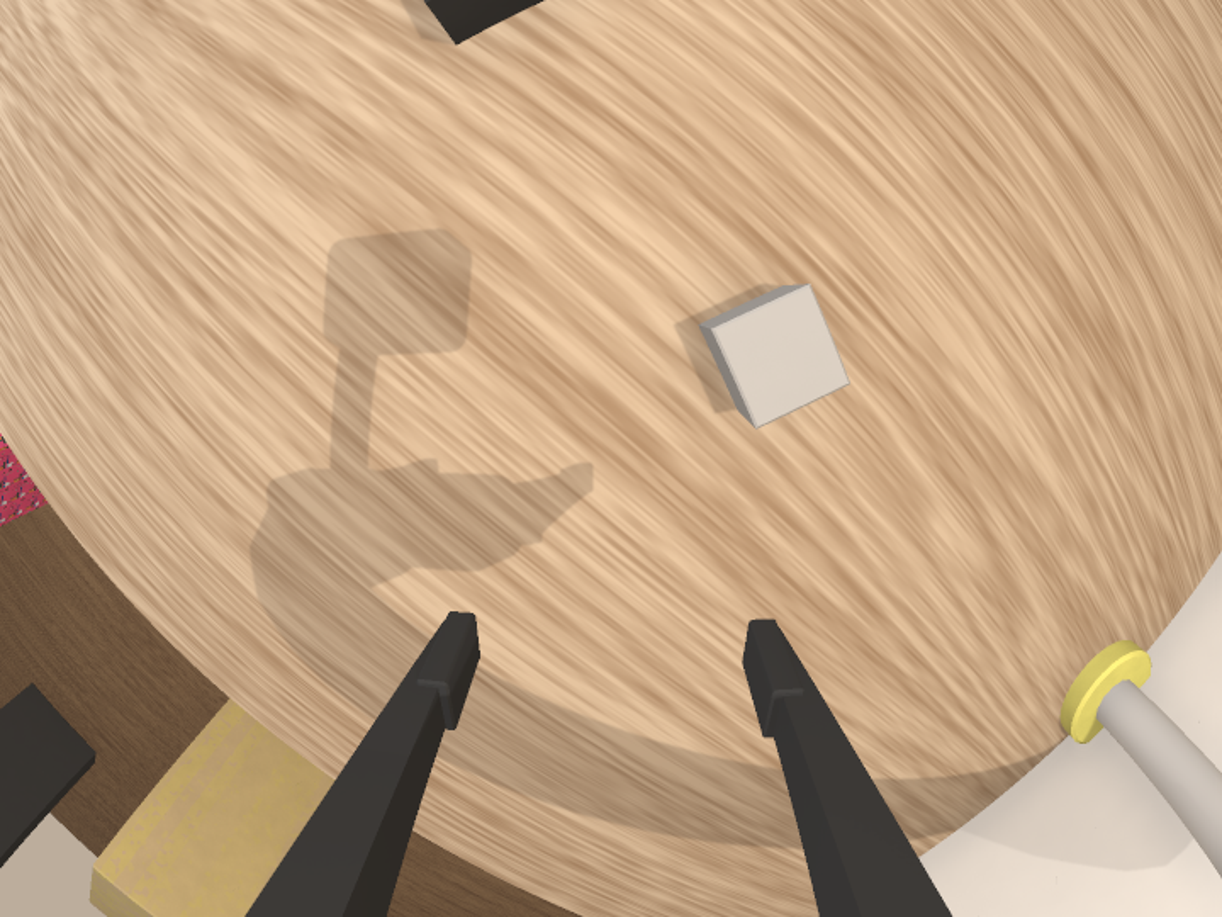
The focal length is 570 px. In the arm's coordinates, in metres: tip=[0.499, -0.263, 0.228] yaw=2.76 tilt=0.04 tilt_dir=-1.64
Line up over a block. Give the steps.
Block: pixel (776, 354)
Spot straight below the gripper: (620, 449)
Error right in the image ≈ 0.061 m
Error up in the image ≈ 0.052 m
Image right, in the arm's axes = (cos(yaw), sin(yaw)) = (cos(2.76), sin(2.76)) = (-0.928, 0.372)
Image up, in the arm's axes = (-sin(yaw), cos(yaw)) = (-0.372, -0.928)
Move = error right × image right + error up × image up = 0.061 × (-0.928, 0.372) + 0.052 × (-0.372, -0.928) = (-0.076, -0.026) m
New position = tip + move = (0.499, -0.263) + (-0.076, -0.026) = (0.423, -0.289) m
Distance to move = √((-0.076)² + (-0.026)²) = 0.080 m
Lined up already (within 0.02 m)? 0.080 ≥ 0.02, so no
